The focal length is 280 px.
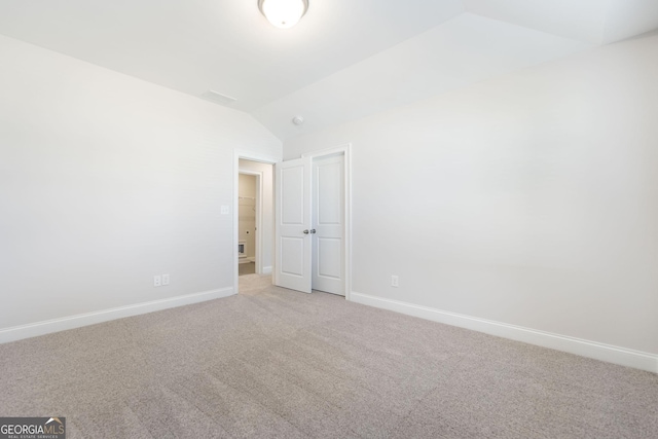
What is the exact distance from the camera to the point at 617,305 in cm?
207

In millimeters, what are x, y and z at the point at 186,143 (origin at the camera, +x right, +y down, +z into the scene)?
(-1815, -970, 3520)

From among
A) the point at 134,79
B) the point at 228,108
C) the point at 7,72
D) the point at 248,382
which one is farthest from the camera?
the point at 228,108

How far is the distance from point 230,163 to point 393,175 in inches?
89.7

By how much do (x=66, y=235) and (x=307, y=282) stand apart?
2.73m

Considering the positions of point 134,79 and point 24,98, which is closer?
point 24,98

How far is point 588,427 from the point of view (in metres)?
1.42

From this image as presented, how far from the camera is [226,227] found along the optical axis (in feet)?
12.8

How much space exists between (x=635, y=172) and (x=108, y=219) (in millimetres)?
4669

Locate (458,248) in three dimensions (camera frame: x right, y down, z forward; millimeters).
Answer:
(1313, 293, 2811)

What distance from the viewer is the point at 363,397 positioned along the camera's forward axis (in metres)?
1.65

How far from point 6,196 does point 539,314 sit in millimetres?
4705

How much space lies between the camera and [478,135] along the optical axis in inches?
106

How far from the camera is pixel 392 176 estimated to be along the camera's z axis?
3.30 meters

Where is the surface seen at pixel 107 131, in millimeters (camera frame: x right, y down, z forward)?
(-2351, -938, 2930)

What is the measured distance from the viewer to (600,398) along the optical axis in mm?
1657

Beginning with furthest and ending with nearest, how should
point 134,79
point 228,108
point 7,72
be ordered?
point 228,108
point 134,79
point 7,72

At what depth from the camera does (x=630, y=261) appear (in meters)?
2.02

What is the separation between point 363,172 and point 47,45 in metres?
3.34

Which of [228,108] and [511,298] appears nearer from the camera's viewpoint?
[511,298]

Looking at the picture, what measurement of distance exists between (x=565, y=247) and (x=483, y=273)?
669 millimetres

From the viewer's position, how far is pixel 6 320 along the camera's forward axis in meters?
2.38

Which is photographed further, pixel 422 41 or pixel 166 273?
pixel 166 273
